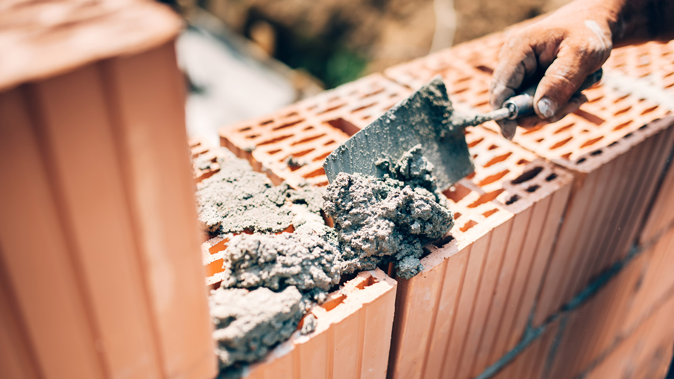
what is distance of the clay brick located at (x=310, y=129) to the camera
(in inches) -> 23.9 in
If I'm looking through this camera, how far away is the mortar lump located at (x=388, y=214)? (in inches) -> 17.7 in
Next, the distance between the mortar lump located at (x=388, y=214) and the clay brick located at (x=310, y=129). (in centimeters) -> 19.5 cm
